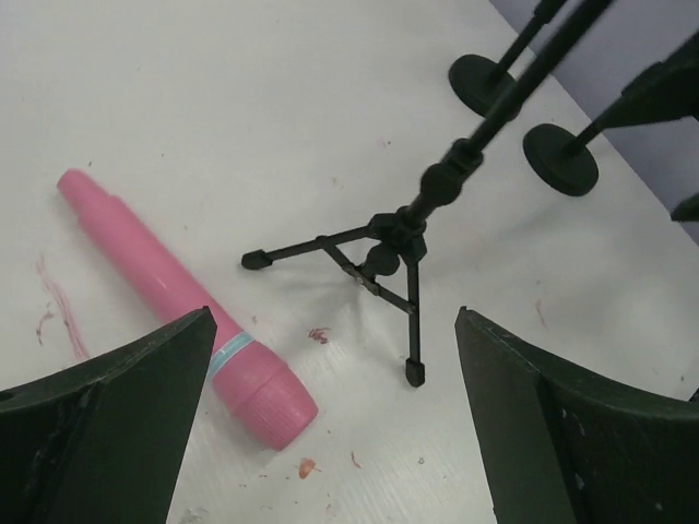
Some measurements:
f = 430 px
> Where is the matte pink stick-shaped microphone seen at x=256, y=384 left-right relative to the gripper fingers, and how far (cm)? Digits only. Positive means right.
-5.0
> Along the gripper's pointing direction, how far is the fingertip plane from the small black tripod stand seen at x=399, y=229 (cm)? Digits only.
11.0
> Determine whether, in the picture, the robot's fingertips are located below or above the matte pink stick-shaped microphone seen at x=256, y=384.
above
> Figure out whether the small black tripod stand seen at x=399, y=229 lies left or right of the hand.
right
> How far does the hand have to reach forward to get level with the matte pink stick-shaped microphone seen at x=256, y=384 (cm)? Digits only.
2.7
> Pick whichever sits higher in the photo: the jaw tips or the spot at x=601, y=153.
the spot at x=601, y=153
